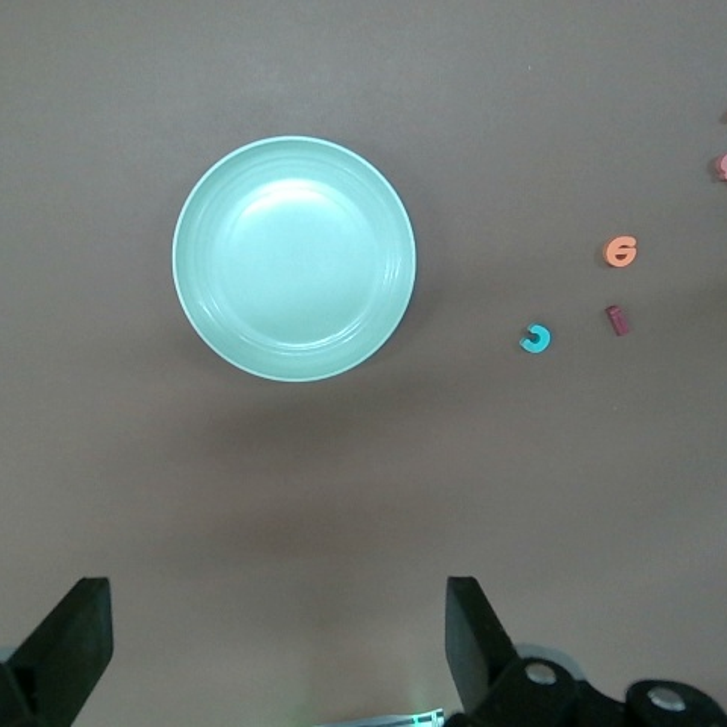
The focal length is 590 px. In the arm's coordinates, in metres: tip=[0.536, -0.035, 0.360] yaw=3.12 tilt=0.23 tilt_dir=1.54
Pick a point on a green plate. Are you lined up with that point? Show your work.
Green plate: pixel (297, 250)
Where the gripper would land: (304, 311)
Error right in the image ≈ -0.005 m
Error up in the image ≈ 0.052 m
Image right, in the arm's axes = (cos(yaw), sin(yaw)) = (cos(3.12), sin(3.12)) = (-1.000, 0.022)
Image up, in the arm's axes = (-sin(yaw), cos(yaw)) = (-0.022, -1.000)
Move = error right × image right + error up × image up = -0.005 × (-1.000, 0.022) + 0.052 × (-0.022, -1.000) = (0.004, -0.052) m
New position = tip + move = (0.536, -0.035) + (0.004, -0.052) = (0.540, -0.087) m
Length of the move = √(0.004² + (-0.052)²) = 0.052 m
Lined up (within 0.02 m)? 0.052 ≥ 0.02, so no
